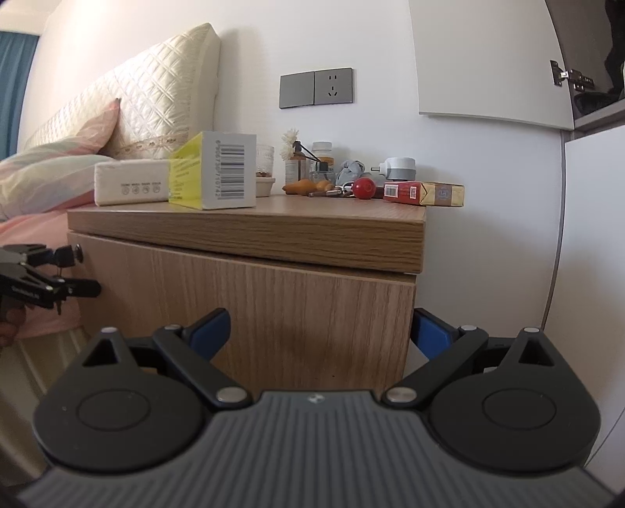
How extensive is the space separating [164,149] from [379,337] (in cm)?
64.8

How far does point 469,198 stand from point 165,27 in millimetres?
1062

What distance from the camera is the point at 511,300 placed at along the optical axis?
0.516 metres

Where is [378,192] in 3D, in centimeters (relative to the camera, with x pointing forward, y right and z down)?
(38.8, 8.3, -6.7)

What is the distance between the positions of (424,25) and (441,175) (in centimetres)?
32.9

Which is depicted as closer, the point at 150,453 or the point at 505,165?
the point at 150,453

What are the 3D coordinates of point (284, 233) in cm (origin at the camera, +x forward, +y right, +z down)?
(15.0, -1.7, -0.5)

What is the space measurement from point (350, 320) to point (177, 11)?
109.1cm

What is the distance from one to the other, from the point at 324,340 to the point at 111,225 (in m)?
0.215

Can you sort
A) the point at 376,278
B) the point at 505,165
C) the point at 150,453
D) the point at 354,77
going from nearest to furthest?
1. the point at 150,453
2. the point at 376,278
3. the point at 505,165
4. the point at 354,77

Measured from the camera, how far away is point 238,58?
0.630 meters

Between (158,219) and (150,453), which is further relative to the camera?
(158,219)

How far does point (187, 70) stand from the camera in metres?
0.566

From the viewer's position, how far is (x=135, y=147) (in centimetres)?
60.3

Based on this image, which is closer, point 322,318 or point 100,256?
point 322,318

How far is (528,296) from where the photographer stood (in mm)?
500

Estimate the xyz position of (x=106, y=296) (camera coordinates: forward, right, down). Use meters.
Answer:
(0.228, -0.209, 0.054)

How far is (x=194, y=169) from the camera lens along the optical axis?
0.600 feet

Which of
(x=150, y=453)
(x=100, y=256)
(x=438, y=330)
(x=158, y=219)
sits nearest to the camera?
(x=150, y=453)

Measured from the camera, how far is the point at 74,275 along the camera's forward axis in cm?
26.2

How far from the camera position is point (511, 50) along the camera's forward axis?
0.395m

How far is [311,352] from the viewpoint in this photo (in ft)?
0.472

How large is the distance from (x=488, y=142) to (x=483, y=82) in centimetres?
12.4
